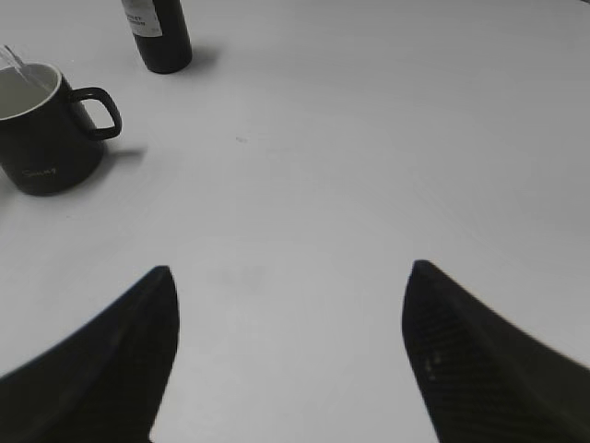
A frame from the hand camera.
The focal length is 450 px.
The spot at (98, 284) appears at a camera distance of 36 centimeters.
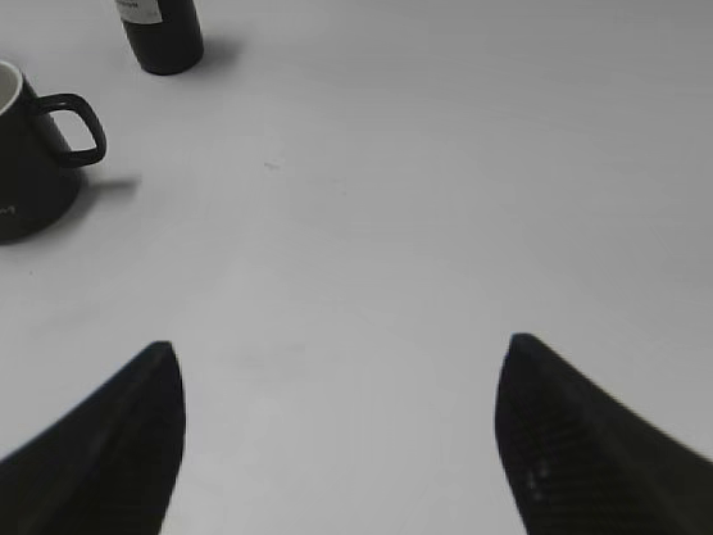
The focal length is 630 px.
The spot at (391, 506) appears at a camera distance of 31 centimeters.
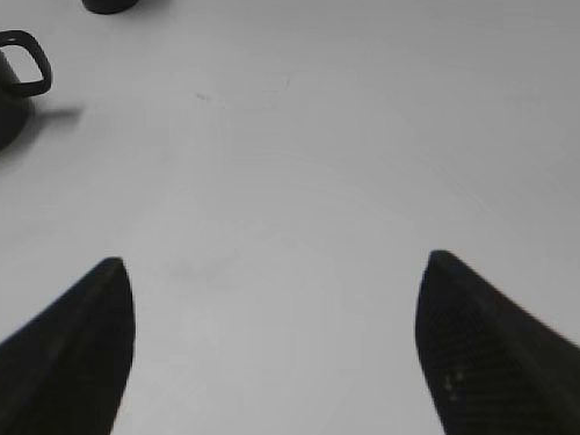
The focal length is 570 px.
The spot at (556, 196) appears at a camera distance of 39 centimeters.
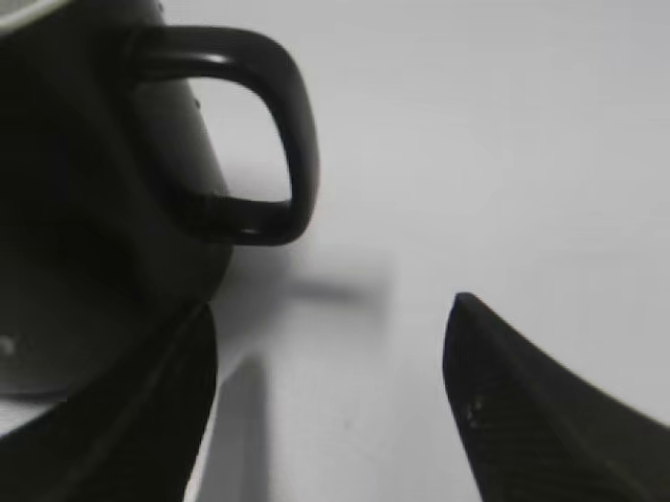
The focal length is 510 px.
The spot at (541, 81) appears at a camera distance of 21 centimeters.
